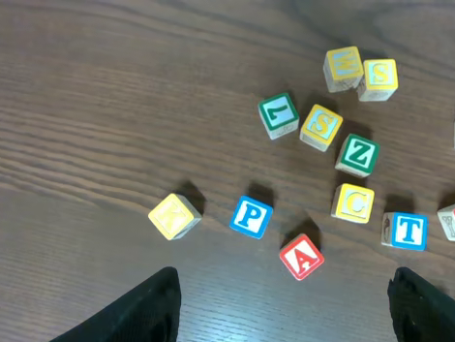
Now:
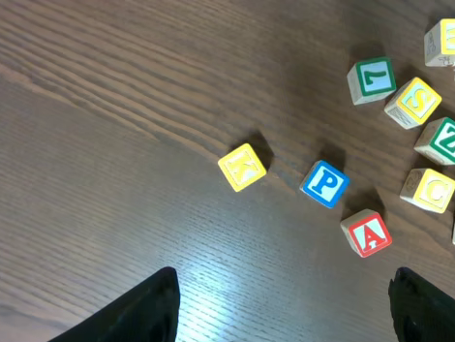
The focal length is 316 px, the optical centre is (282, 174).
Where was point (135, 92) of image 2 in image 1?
[73, 167]
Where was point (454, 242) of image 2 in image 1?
[393, 249]
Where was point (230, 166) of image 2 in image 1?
[160, 217]
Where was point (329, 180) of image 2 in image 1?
[253, 213]
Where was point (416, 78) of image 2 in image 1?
[316, 105]
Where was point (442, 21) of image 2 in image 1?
[328, 53]
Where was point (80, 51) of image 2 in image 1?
[21, 141]
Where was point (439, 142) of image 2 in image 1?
[348, 158]
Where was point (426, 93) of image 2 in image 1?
[327, 116]
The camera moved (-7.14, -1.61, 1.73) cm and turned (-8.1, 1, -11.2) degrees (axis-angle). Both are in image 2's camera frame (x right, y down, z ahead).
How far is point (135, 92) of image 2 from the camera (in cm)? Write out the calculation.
In image 1: (73, 167)
Lens distortion: small
With the camera's turn undone = (73, 167) rotated by (8.1, -1, 11.2) degrees = (70, 79)
Shift in x = 70 − 135 = -65 px
Pixels from centre = 70 − 282 = -212 px
Depth = (focal length × move right − pixels from centre × move ahead) ÷ shift = (316 × (-7.14) − (-212) × 1.73) ÷ (-65) = (-2256.24 − (-366.76)) ÷ (-65) = -1889.48 ÷ (-65) = 29.1 cm
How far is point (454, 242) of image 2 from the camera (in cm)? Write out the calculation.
In image 1: (393, 249)
Lens distortion: small
With the camera's turn undone = (393, 249) rotated by (8.1, -1, 11.2) degrees = (372, 222)
Shift in x = 372 − 454 = -82 px
Pixels from centre = 372 − 282 = 90 px
Depth = (focal length × move right − pixels from centre × move ahead) ÷ shift = (316 × (-7.14) − 90 × 1.73) ÷ (-82) = (-2256.24 − 155.7) ÷ (-82) = -2411.94 ÷ (-82) = 29.4 cm
